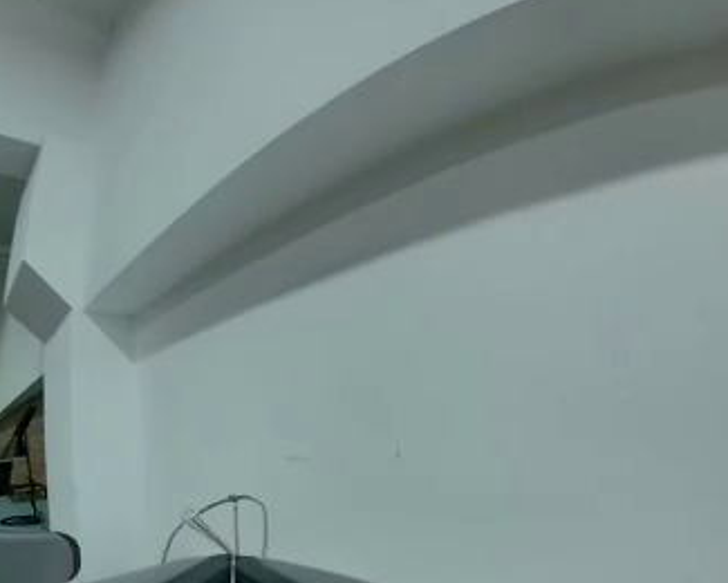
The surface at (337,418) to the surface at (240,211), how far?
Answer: 398 millimetres
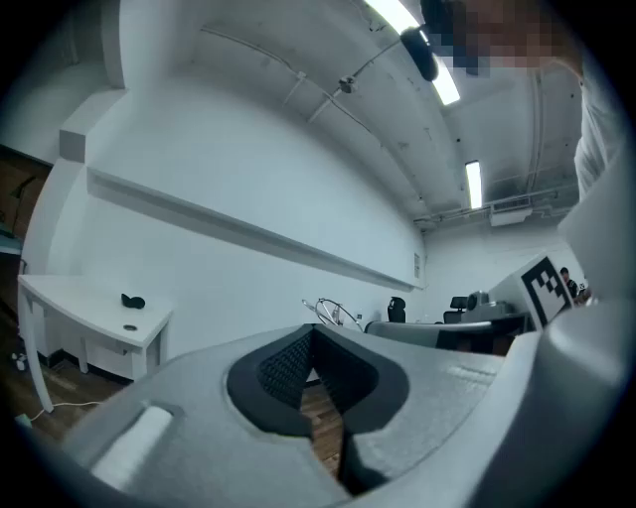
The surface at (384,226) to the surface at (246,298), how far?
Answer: 2146 millimetres
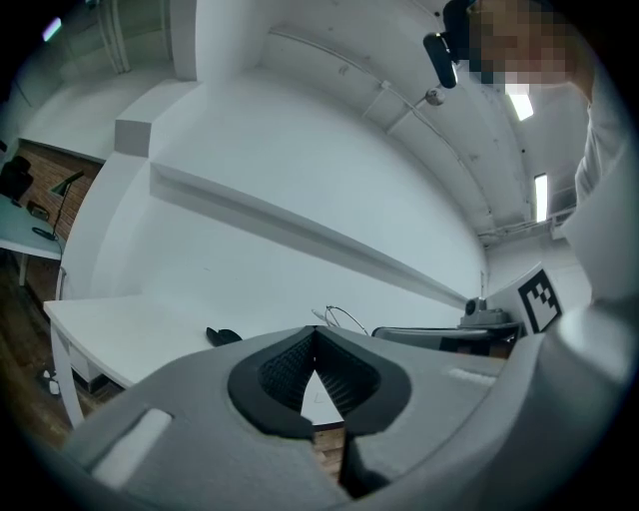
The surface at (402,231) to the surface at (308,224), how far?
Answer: 828 millimetres
